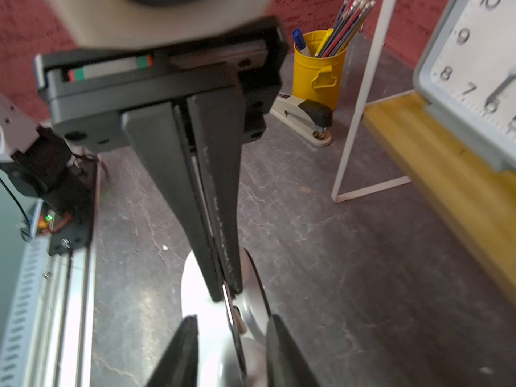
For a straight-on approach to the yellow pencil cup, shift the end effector fifteen centimetres right and seven centimetres up.
